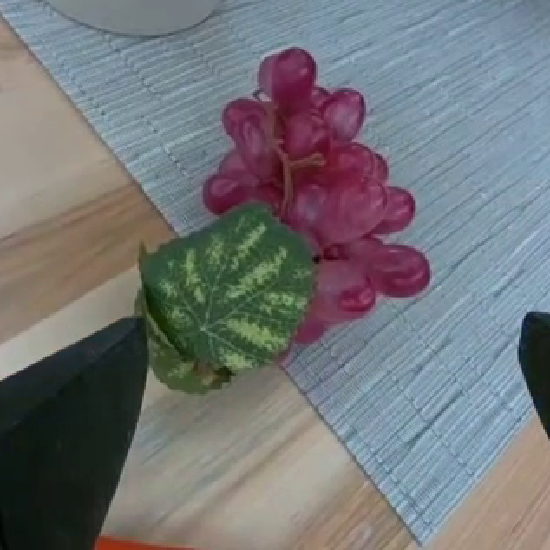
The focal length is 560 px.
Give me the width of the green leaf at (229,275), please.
Roughly 45 mm.

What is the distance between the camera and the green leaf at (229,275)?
Roughly 154 mm.

